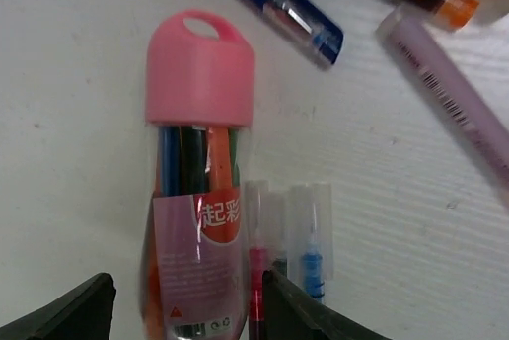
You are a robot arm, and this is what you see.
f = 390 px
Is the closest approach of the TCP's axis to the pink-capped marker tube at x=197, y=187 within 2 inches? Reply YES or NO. YES.
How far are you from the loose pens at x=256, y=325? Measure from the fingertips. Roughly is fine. 0.05 metres.
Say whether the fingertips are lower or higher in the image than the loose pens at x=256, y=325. Higher.
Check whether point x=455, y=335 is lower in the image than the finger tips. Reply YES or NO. YES.
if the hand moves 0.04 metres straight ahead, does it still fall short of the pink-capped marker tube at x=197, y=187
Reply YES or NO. NO.
